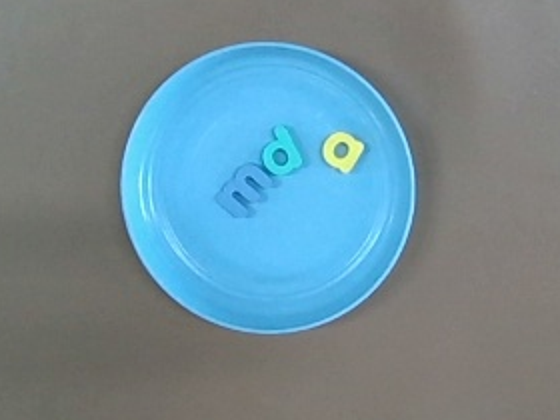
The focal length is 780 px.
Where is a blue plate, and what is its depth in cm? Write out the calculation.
Position in the image: (165, 241)
Edges: (121, 188), (417, 188)
Size in the image = 417 - 121 = 296 px
Physical size ≈ 20.0 cm
Depth = focal length · physical size / size in the image = 780 · 20.0 / 296 = 52.7 cm
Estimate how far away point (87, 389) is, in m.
0.565
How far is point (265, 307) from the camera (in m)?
0.543
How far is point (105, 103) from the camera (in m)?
0.540
